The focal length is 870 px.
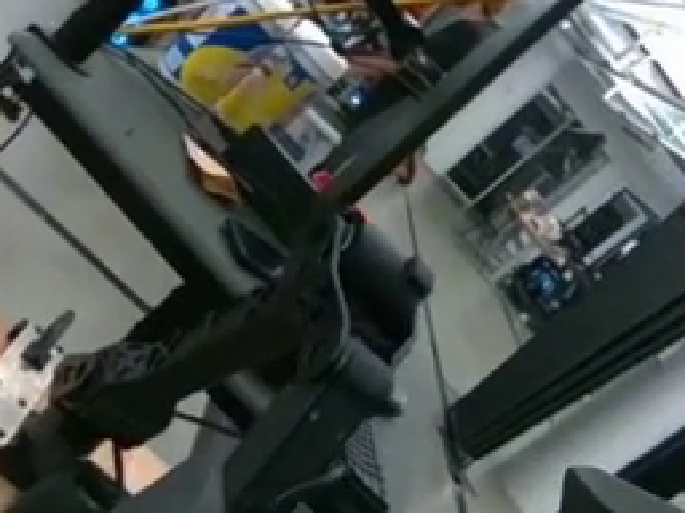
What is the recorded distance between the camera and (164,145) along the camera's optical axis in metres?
1.15

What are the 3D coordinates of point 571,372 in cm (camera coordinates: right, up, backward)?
(107.5, -55.4, -406.9)

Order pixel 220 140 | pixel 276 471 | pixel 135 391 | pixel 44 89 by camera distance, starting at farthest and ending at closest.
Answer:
pixel 220 140 > pixel 44 89 > pixel 135 391 > pixel 276 471

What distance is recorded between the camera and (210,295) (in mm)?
1043

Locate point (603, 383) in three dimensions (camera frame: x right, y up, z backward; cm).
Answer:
(122.7, -60.4, -406.7)

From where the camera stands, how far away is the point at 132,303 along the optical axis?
295.9 centimetres

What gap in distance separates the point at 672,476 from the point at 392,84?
2.565ft

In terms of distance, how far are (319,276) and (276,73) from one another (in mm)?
921

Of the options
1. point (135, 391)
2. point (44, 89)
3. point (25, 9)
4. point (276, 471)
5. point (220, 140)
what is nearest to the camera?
point (276, 471)

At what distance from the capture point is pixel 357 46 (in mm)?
1351

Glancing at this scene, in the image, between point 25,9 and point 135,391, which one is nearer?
point 135,391

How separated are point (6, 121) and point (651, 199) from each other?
15.166 feet

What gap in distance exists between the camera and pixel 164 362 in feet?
2.20

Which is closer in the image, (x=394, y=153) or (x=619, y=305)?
(x=394, y=153)

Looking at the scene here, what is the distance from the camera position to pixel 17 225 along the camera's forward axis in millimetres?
2735

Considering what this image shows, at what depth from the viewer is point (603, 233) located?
17.407 feet

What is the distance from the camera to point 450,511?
383.6cm

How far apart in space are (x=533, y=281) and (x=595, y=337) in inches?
57.19

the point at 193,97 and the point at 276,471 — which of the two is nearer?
the point at 276,471

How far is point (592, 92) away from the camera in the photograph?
5277 mm

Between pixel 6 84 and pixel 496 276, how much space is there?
189.84 inches

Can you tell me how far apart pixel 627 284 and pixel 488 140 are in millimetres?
1699

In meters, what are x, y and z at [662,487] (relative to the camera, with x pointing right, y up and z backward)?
(0.266, -0.193, -0.709)
